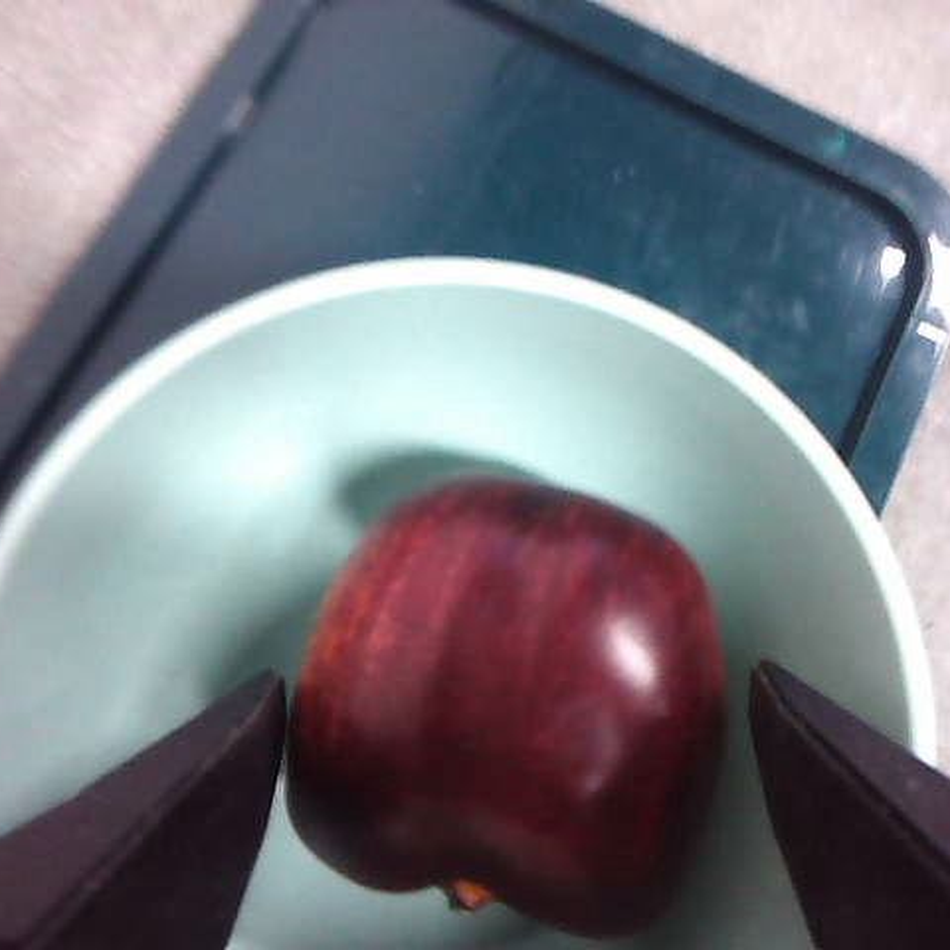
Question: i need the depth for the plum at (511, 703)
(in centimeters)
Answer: 10.4 cm

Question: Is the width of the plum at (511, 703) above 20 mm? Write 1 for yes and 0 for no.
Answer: 1

